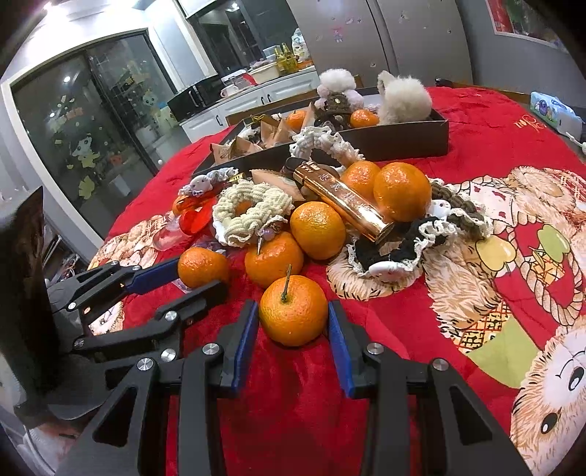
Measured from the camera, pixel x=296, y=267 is 0.14 meters away.
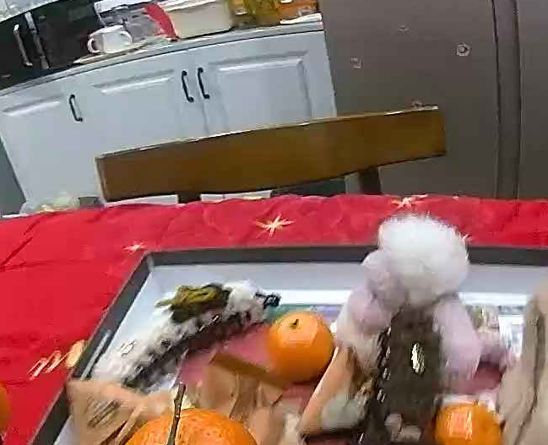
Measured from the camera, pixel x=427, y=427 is 0.22 meters away.
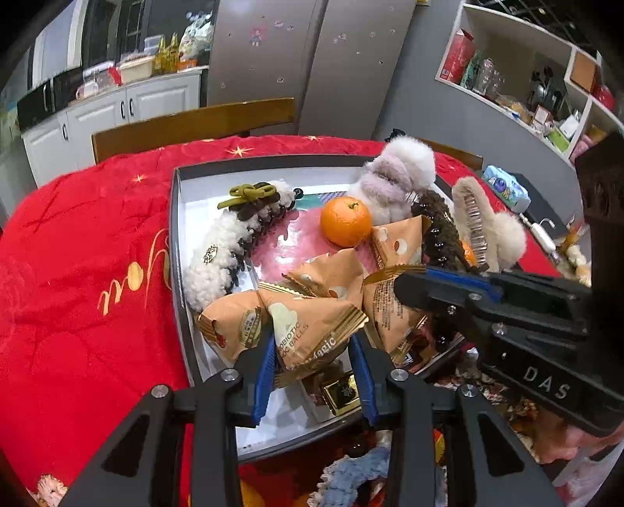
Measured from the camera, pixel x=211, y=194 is 0.20 meters away.
